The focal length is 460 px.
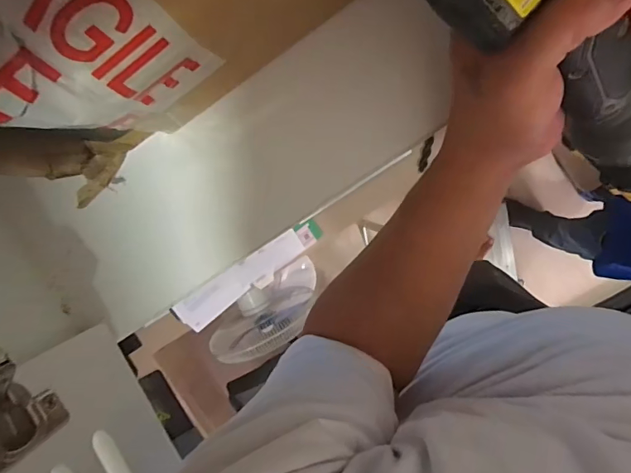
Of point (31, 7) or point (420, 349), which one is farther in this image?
point (420, 349)

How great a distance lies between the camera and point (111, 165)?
12.65 inches

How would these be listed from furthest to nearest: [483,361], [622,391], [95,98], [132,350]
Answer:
[132,350]
[483,361]
[622,391]
[95,98]

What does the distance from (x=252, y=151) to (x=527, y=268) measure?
6.373ft

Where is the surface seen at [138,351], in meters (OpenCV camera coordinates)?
(-0.517, 0.340, 1.401)

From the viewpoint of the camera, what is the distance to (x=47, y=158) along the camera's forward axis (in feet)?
0.919

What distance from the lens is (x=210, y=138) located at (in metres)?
0.315

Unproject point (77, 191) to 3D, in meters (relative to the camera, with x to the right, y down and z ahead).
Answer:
(-0.154, -0.029, 0.312)

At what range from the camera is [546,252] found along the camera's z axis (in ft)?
6.330

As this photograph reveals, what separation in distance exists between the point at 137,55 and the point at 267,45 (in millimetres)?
84

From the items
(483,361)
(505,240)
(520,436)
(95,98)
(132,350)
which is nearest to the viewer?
(95,98)

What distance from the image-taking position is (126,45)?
0.197m

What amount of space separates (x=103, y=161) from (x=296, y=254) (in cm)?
99.3

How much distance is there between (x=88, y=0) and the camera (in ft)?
0.594

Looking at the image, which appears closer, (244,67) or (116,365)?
(244,67)

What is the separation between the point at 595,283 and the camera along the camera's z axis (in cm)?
193.2

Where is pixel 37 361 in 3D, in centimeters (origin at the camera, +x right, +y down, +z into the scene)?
(-15.8, 7.2, 27.7)

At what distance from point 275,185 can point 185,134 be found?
69 millimetres

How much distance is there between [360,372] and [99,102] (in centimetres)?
22.9

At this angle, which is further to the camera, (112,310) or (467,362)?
(467,362)

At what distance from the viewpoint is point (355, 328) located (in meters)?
0.362

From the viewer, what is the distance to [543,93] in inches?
8.14

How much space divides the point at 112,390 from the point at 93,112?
193 millimetres
